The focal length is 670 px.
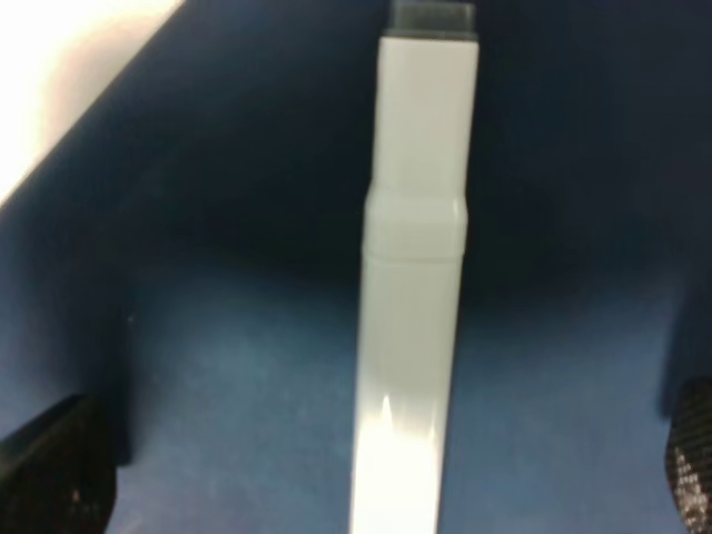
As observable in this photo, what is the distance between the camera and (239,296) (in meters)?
0.12

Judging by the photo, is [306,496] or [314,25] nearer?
[314,25]

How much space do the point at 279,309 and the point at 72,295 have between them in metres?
0.03

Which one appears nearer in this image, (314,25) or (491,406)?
(314,25)

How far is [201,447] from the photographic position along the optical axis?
0.402 feet

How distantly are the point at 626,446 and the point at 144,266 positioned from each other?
9.3 centimetres

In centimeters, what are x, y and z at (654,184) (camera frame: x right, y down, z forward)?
(4.9, -1.3, 11.2)

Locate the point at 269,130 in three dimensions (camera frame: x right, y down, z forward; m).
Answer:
(-0.013, -0.021, 0.107)

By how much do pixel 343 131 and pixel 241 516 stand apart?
7.3cm

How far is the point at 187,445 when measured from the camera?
122 millimetres

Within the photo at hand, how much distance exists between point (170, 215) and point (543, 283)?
0.06 m

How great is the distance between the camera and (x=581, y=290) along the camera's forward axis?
0.12 meters

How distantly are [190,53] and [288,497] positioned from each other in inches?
3.14

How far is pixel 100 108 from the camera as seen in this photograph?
0.344ft

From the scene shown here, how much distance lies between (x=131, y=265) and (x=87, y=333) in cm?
1.5

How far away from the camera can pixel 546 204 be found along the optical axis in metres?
0.11

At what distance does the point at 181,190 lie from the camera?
10.9 centimetres

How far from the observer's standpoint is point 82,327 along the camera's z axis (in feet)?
0.38

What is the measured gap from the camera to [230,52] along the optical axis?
103 mm

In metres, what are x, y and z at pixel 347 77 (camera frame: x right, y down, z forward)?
(-0.001, -0.029, 0.105)
